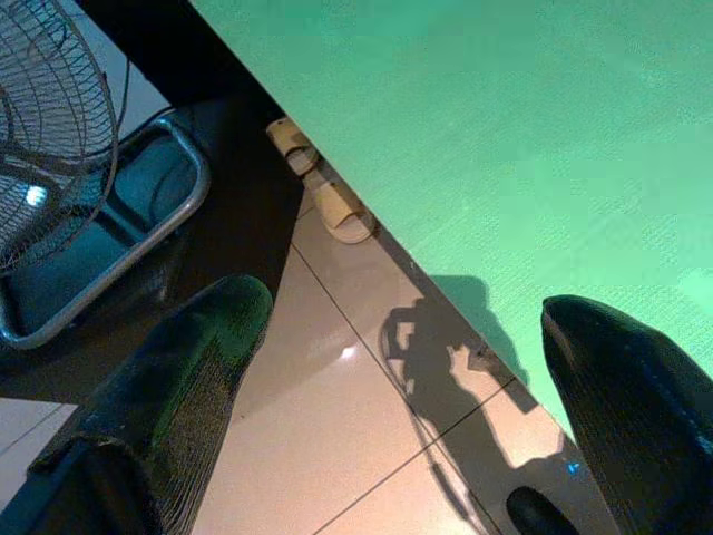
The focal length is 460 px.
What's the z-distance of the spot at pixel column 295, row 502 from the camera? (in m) Roughly 0.753 metres from the viewpoint.
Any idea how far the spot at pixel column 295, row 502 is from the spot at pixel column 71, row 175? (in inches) They're about 24.2 inches apart.
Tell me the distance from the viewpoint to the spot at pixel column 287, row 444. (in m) I'd estimate 0.788 metres.
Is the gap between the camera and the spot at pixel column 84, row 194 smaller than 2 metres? yes
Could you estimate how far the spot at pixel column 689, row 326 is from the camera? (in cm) That's 22.0 centimetres.
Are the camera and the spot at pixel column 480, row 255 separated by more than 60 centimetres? no
